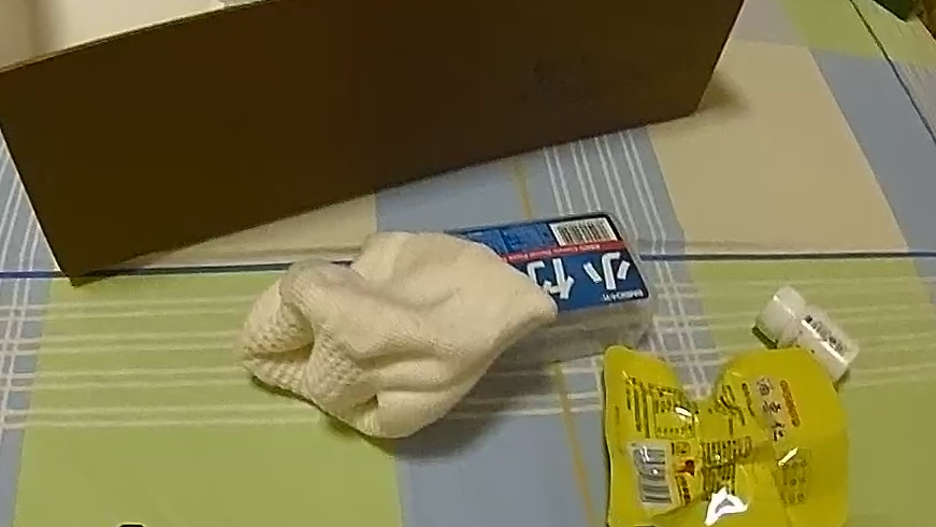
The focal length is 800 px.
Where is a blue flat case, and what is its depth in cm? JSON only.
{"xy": [584, 284], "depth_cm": 31.1}
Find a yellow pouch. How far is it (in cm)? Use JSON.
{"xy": [725, 454], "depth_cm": 28.9}
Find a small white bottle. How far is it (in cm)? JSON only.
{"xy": [802, 328], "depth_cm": 31.4}
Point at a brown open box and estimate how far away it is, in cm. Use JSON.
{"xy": [370, 103], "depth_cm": 31.3}
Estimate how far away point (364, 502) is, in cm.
28.9
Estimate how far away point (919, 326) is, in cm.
34.8
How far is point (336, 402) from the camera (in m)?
0.28
